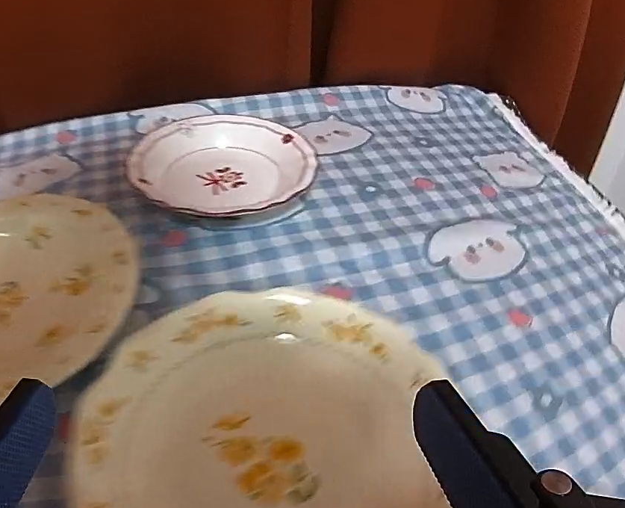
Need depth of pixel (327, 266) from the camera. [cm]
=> That's 36.5 cm.
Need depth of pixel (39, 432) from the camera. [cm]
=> That's 8.9 cm.
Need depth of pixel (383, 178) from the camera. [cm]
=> That's 47.1 cm.
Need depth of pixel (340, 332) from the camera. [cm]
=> That's 28.4 cm.
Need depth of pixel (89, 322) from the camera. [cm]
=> That's 25.6 cm.
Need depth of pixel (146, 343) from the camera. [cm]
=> That's 25.0 cm.
